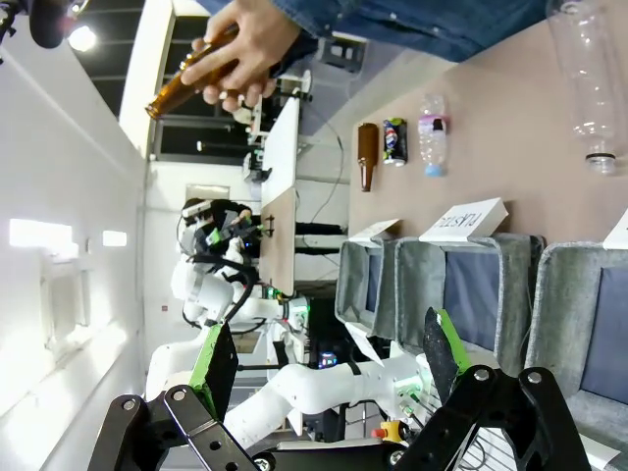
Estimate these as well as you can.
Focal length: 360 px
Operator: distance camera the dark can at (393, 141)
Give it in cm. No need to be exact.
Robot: 81
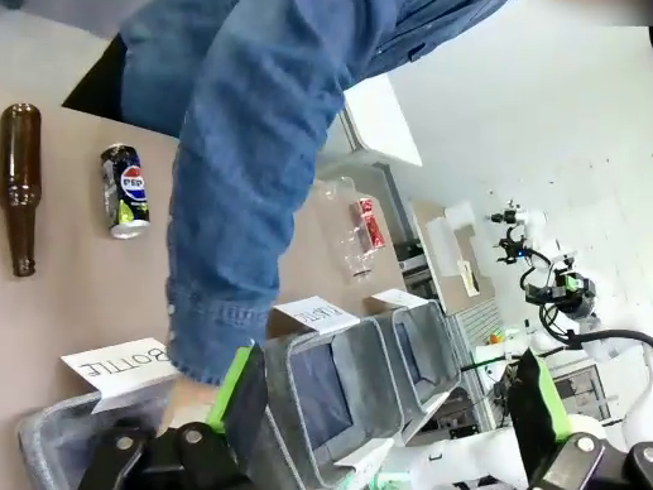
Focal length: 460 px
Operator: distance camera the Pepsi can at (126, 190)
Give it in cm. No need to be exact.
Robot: 53
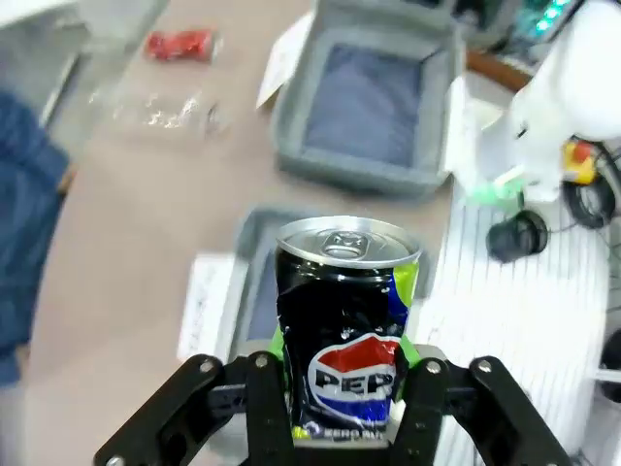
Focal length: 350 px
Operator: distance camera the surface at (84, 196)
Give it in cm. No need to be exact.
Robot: 49
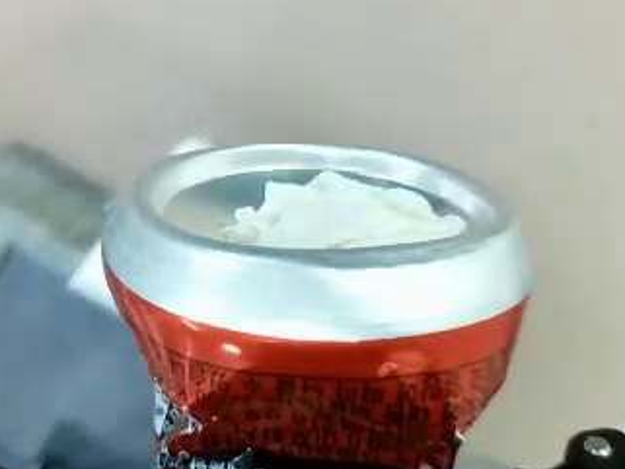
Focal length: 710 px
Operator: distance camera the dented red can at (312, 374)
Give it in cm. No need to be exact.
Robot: 9
